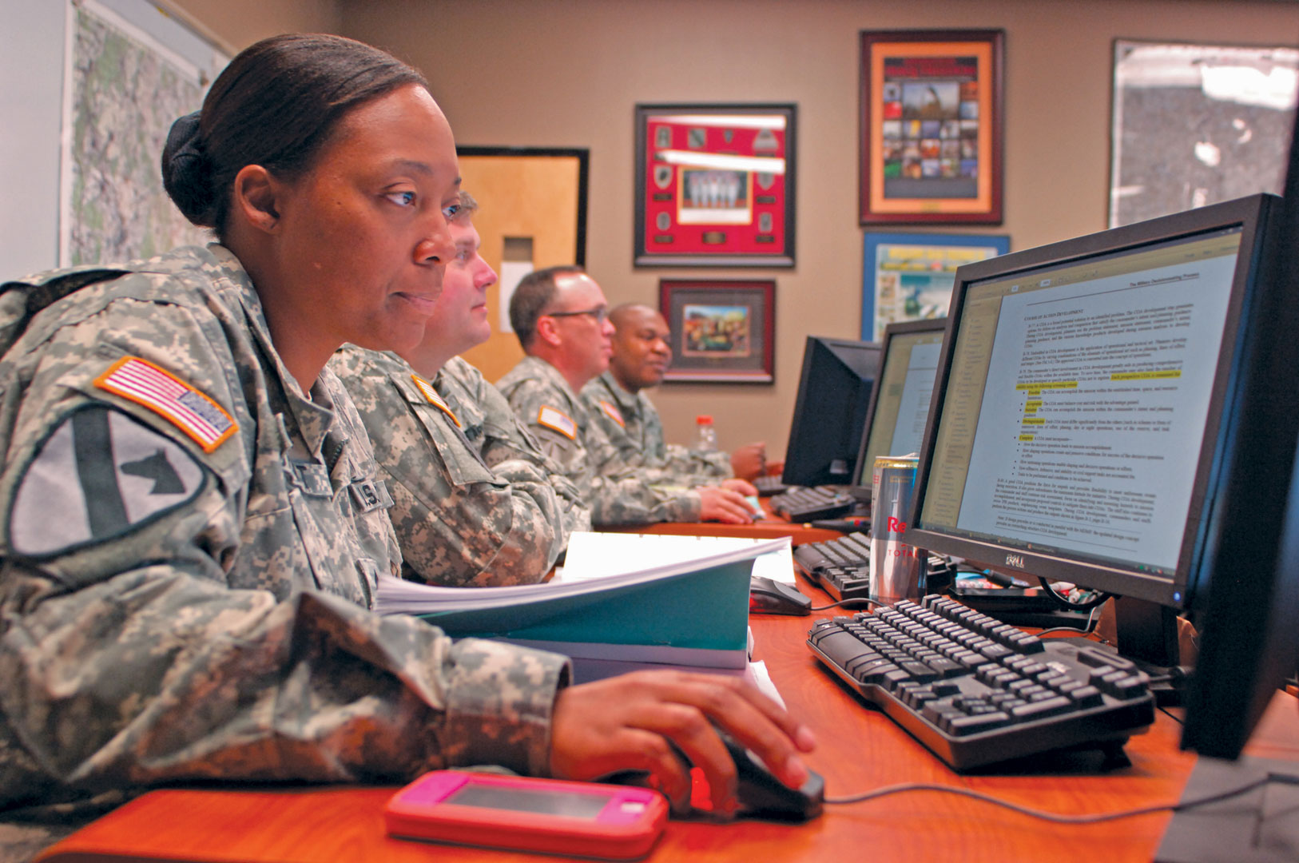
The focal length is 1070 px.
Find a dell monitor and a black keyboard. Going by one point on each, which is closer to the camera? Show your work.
Dell monitor: at (1097, 410), depth ≈ 92.9 cm
Black keyboard: at (983, 682), depth ≈ 80.3 cm
Comparison: 80.3 < 92.9
Answer: black keyboard
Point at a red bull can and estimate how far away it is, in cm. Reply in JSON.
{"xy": [890, 529], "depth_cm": 117.0}
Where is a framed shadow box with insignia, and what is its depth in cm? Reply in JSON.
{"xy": [715, 184], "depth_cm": 358.0}
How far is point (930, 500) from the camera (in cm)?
112.7
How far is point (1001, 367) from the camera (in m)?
1.06
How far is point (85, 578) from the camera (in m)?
0.69
